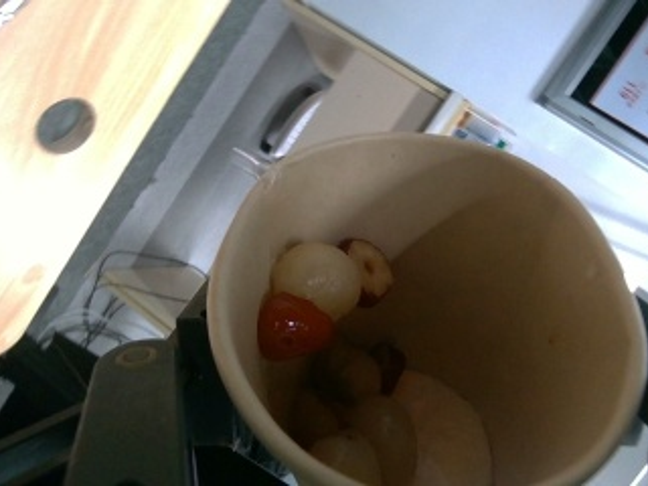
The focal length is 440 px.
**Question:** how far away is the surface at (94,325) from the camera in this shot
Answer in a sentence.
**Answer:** Looking through the camera, the surface at (94,325) is about 1.73 meters away.

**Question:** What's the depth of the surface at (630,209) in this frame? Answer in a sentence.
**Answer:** The image puts the surface at (630,209) at a depth of 1.29 meters.

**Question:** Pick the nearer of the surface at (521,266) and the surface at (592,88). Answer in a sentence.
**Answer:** When the surface at (521,266) and the surface at (592,88) are compared by distance to the camera, the closer is the surface at (521,266).

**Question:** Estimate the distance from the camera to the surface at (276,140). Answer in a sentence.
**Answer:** The surface at (276,140) appears at a camera distance of 2.03 meters.

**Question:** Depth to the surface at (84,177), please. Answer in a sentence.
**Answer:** From the lens, the surface at (84,177) is about 0.41 meters away.

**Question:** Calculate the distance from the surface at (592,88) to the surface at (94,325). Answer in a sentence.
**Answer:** The 3D distance between the surface at (592,88) and the surface at (94,325) comes to 1.90 meters.

